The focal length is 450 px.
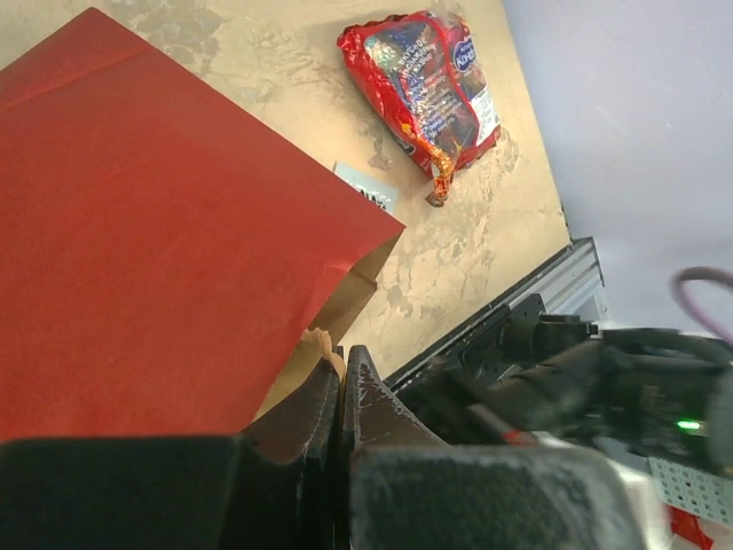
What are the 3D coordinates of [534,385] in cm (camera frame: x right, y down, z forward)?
(9.8, 6.4, 26.8)

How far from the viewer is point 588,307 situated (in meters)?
0.812

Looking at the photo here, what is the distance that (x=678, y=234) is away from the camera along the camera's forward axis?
2.309ft

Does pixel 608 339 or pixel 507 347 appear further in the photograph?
pixel 507 347

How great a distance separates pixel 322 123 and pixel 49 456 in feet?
1.692

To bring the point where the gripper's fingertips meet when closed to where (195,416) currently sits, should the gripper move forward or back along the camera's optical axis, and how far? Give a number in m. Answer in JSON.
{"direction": "forward", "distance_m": 0.028}

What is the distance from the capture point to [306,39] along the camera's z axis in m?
0.502

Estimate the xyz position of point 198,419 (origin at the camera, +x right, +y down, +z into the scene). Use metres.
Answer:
(-0.069, 0.056, 0.176)

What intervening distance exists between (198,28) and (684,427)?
1.661 ft

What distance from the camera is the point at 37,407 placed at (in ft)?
0.549

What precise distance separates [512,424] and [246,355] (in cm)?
14.4

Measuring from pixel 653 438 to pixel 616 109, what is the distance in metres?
0.622

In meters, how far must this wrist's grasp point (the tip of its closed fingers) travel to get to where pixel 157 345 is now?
0.087

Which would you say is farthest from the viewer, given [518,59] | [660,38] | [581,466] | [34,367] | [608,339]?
[518,59]

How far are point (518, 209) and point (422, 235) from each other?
214 mm

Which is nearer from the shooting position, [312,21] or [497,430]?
[497,430]

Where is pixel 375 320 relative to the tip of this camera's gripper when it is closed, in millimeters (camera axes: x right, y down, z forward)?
(12, 25, 395)

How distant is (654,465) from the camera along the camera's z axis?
2.923 ft

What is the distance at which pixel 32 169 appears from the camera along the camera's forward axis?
7.95 inches

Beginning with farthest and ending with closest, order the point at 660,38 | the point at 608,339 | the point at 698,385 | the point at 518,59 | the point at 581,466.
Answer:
the point at 518,59, the point at 660,38, the point at 608,339, the point at 698,385, the point at 581,466

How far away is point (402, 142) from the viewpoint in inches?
21.28

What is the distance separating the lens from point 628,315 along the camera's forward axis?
32.73 inches

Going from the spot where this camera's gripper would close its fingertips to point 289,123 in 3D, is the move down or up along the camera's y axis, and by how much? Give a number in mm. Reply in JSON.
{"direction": "up", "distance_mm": 195}

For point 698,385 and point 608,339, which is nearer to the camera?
point 698,385

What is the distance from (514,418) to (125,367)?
191 millimetres

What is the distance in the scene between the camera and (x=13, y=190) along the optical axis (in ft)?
0.642

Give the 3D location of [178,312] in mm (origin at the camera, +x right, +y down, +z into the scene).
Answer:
(-83, 14, 189)
